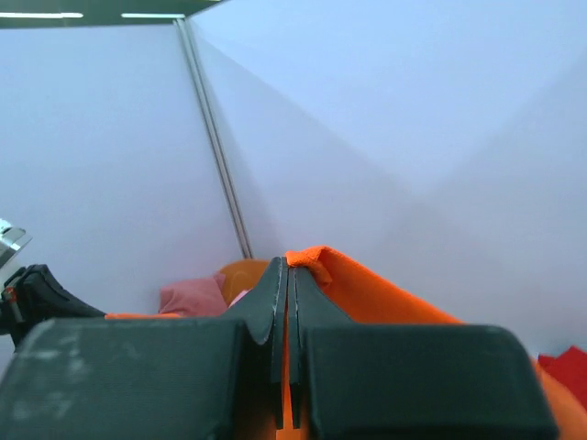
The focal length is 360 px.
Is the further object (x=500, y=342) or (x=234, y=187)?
(x=234, y=187)

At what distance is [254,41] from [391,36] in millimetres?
365

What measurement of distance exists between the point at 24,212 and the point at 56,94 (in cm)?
27.6

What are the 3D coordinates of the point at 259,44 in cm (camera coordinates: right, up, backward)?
(-9.2, 44.9, -91.5)

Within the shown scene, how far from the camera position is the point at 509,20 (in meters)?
0.611

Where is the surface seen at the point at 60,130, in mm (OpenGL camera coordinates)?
(-542, 205, -820)

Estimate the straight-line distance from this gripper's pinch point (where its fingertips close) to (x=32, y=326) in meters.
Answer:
0.439

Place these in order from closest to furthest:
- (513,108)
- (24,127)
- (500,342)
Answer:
1. (500,342)
2. (513,108)
3. (24,127)

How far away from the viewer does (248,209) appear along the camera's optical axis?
1.207 metres

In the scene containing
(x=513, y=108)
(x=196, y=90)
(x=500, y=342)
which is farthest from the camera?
(x=196, y=90)

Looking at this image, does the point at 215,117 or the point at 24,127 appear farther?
the point at 215,117

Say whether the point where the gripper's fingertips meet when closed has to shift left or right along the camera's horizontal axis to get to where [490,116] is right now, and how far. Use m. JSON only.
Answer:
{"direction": "right", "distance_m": 0.381}

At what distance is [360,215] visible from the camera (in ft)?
3.153

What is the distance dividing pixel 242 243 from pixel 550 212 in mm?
902

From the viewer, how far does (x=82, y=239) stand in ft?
2.860

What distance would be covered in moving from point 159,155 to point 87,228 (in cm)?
27.4

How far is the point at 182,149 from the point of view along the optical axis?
3.496 ft

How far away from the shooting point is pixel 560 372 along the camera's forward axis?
2.286 ft

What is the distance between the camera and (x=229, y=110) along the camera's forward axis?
1068 millimetres

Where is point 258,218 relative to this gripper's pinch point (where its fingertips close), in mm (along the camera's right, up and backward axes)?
(-120, 21, -1052)

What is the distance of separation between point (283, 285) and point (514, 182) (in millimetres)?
759

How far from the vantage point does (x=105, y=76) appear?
888 mm

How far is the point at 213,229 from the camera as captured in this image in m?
1.184

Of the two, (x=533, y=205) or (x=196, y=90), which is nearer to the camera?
(x=533, y=205)

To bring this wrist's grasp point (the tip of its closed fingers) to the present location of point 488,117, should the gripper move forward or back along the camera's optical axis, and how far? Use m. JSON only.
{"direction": "forward", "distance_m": 0.543}

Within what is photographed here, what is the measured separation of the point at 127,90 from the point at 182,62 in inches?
7.79

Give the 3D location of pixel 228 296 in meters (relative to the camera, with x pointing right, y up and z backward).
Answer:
(-0.225, -0.262, -1.222)
